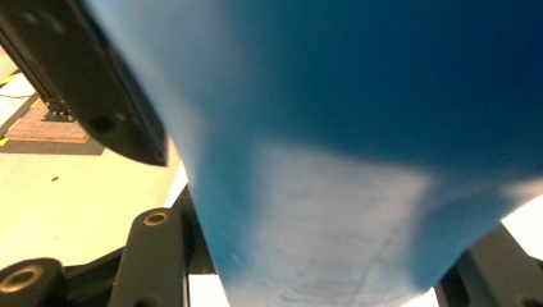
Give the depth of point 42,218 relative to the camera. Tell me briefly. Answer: About 110.0 centimeters.
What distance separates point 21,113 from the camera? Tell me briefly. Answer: 154.1 centimeters.
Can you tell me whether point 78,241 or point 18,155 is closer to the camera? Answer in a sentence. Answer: That would be point 78,241.
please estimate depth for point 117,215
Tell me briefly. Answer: 111.3 centimeters or so.
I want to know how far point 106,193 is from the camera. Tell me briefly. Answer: Somewhere near 118.3 centimeters.
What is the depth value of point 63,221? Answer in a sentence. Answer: The camera is 109.0 centimeters from point 63,221.
